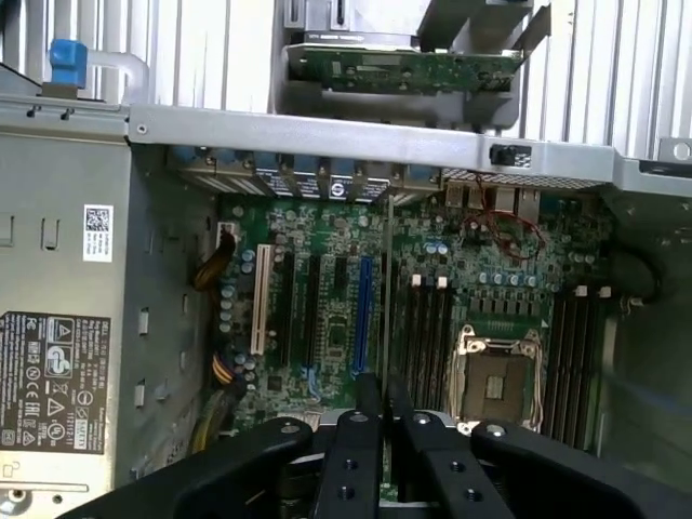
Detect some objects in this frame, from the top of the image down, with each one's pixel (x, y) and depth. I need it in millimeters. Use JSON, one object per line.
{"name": "blue plastic latch", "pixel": [68, 58], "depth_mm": 192}
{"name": "green circuit board", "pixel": [353, 68], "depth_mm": 303}
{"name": "green circuit board", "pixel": [305, 371], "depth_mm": 339}

